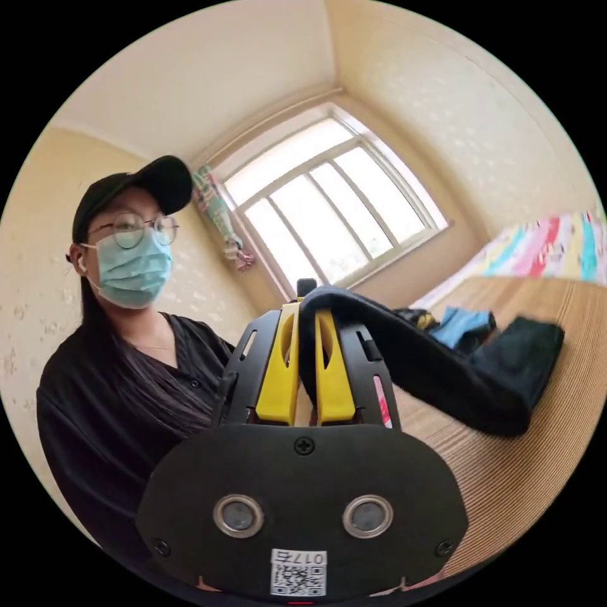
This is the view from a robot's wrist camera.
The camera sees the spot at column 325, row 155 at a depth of 1.51 meters.
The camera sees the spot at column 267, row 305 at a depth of 1.66 meters.
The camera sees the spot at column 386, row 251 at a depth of 1.50 meters.
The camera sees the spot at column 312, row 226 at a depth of 1.62 meters.
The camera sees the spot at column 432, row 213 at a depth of 1.33 meters.
